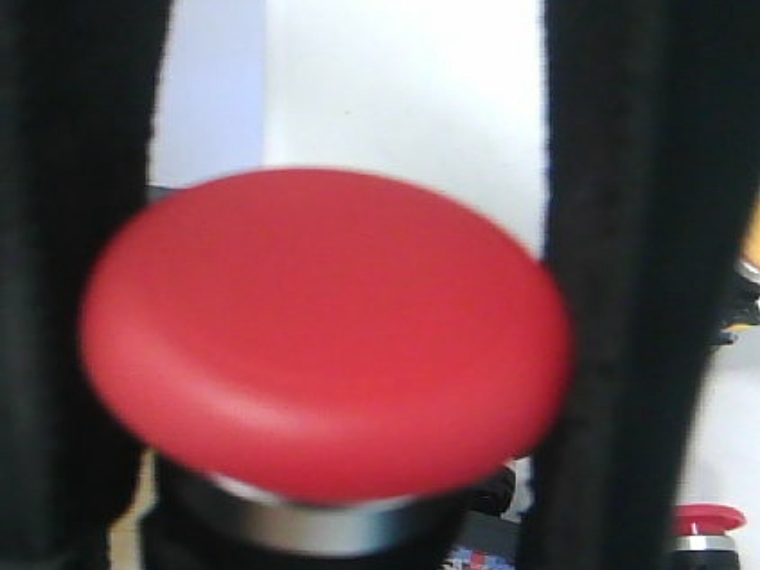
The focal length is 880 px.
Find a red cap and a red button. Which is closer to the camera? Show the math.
Red cap: at (698, 520), depth ~ 33.7 cm
Red button: at (322, 337), depth ~ 6.9 cm
Compare the depths: 6.9 < 33.7
Closer to the camera: red button
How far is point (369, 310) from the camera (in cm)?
7.1
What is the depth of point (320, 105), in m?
0.46
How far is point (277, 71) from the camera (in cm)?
46.2
